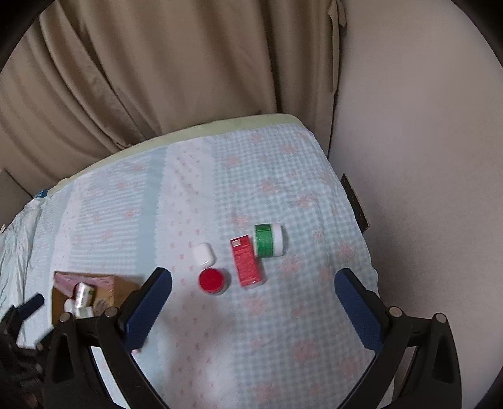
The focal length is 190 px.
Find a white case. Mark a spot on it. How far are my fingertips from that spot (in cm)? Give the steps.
Where the fingertips would meet: pixel (253, 266), depth ≈ 12.9 cm
White case: pixel (203, 253), depth ≈ 38.3 cm
Forward = object depth − fingertip depth = 38.3 − 12.9 = 25.4 cm
Right of the fingertips ≈ -9.9 cm
Down from the fingertips ≈ 4.7 cm
Total distance = √(forward² + right² + down²) = √(25.4² + (-9.9)² + 4.7²) = 27.7 cm
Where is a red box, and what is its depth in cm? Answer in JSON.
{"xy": [247, 264], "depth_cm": 33.0}
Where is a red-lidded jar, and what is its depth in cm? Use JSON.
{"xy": [211, 280], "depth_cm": 32.6}
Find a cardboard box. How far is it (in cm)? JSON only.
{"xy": [124, 288], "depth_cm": 31.6}
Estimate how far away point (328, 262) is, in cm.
34.4
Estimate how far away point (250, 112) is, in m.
0.664
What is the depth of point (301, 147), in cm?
51.6
